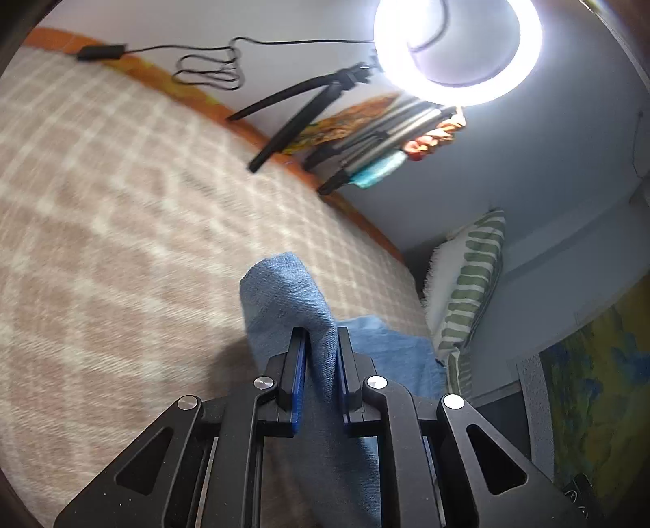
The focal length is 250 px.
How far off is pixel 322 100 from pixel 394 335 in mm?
319

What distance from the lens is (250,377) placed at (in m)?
0.153

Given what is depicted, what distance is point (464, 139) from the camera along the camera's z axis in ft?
1.404

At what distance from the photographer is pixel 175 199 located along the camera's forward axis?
0.159m

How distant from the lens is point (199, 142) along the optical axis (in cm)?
20.2

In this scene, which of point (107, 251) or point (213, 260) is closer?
point (107, 251)

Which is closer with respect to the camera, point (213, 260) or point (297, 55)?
point (213, 260)

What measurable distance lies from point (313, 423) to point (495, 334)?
1546mm

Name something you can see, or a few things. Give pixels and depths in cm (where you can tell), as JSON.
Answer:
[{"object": "striped pillow", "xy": [471, 284], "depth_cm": 67.4}, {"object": "checked blanket", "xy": [102, 228]}]

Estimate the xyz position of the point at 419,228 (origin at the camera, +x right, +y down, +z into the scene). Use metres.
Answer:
(0.289, -0.124, 0.707)

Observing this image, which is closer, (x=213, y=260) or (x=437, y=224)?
(x=213, y=260)

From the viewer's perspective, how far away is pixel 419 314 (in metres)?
0.642

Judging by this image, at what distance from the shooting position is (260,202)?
0.834ft

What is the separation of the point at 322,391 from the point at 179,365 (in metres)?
0.082

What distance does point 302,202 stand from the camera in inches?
13.30

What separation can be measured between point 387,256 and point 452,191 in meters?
0.256

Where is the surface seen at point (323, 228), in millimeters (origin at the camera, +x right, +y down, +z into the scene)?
(2, -59, 359)

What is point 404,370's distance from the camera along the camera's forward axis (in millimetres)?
304
